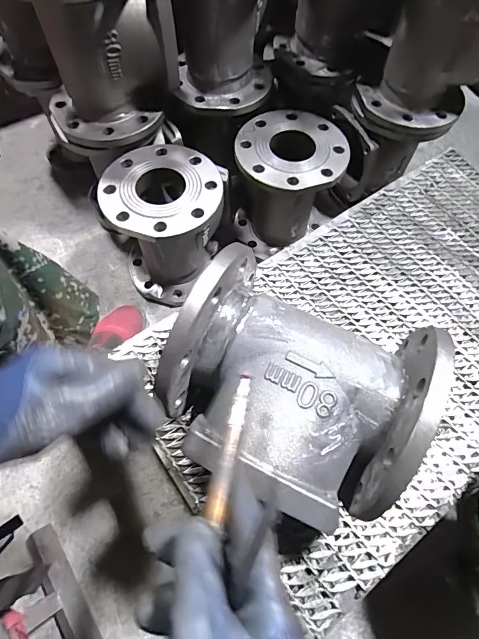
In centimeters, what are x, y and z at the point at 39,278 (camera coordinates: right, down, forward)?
(-23.7, -4.9, 45.3)

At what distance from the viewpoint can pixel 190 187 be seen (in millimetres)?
604

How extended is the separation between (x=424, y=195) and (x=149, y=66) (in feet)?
1.565

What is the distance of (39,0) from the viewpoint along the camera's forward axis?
0.469 m

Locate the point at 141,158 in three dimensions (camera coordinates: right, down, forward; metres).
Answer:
(-0.163, -0.269, 0.637)

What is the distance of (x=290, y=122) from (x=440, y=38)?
243 millimetres

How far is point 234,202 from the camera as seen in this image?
33.54 inches

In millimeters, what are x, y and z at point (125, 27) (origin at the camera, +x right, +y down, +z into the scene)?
(-155, -399, 521)

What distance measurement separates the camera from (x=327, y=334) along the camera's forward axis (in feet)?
1.160

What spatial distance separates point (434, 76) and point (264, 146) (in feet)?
0.942

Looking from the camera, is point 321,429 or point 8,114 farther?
point 8,114

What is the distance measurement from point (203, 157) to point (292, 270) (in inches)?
9.90

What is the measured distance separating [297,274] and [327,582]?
1.245ft

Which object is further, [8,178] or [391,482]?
[8,178]

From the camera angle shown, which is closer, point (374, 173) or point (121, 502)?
point (121, 502)

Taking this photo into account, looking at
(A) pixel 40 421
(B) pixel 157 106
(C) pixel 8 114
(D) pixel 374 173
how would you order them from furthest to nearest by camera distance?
1. (C) pixel 8 114
2. (D) pixel 374 173
3. (B) pixel 157 106
4. (A) pixel 40 421

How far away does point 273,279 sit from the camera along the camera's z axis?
1.842ft

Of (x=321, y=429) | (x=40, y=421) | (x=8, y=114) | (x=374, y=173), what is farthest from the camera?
(x=8, y=114)

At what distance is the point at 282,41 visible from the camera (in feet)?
2.389

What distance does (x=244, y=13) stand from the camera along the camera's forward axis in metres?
0.571

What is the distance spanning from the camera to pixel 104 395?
0.247 meters

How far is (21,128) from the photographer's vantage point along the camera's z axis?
3.208 ft

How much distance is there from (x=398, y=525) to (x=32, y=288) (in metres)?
0.499
